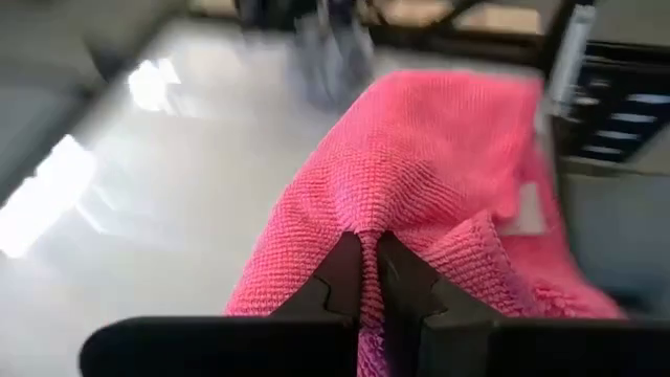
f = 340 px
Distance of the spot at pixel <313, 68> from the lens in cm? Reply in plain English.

It's roughly 52.8 cm from the lens.

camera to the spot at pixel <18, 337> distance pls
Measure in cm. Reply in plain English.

38.8 cm.

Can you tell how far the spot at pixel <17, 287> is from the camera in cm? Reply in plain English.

Maybe 42.2 cm.

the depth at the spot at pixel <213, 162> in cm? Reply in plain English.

Looks like 51.2 cm.

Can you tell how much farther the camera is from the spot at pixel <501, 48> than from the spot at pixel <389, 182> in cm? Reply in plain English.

Roughly 48.9 cm.

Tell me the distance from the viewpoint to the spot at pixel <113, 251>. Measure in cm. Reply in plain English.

It's roughly 44.1 cm from the lens.

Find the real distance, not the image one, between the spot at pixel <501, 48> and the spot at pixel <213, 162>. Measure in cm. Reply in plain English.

Roughly 53.4 cm.

